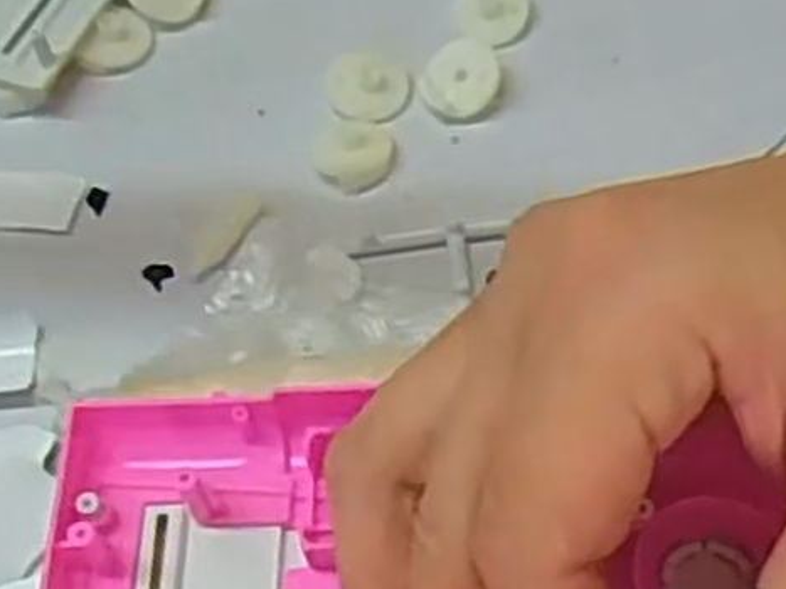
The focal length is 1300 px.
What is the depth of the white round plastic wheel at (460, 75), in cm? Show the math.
Endpoints: (460, 38), (460, 124)
True span ≈ 2.4 cm
Apparent span = 124 − 38 = 86 px
Depth = focal length × true span / apparent span = 1300 × 2.4 / 86 = 36.3 cm
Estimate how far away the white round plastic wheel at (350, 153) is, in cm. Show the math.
Endpoints: (314, 158), (397, 158)
True span ≈ 2.3 cm
Apparent span = 397 − 314 = 83 px
Depth = focal length × true span / apparent span = 1300 × 2.3 / 83 = 36.0 cm
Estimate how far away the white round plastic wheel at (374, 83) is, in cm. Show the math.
Endpoints: (325, 87), (412, 87)
True span ≈ 2.5 cm
Apparent span = 412 − 325 = 87 px
Depth = focal length × true span / apparent span = 1300 × 2.5 / 87 = 37.4 cm
